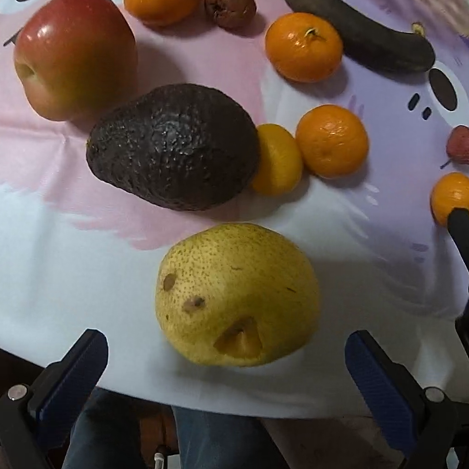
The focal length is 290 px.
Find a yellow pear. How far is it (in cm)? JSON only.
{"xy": [236, 290], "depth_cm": 9.9}
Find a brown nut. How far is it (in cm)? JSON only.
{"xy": [225, 13], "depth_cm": 12.1}
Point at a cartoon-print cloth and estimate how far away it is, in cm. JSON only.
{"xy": [5, 234], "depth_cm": 14.0}
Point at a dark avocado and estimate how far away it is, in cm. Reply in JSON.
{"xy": [182, 147], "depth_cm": 9.5}
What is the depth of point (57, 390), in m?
0.069
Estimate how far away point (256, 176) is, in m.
0.129
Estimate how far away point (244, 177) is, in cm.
11.1
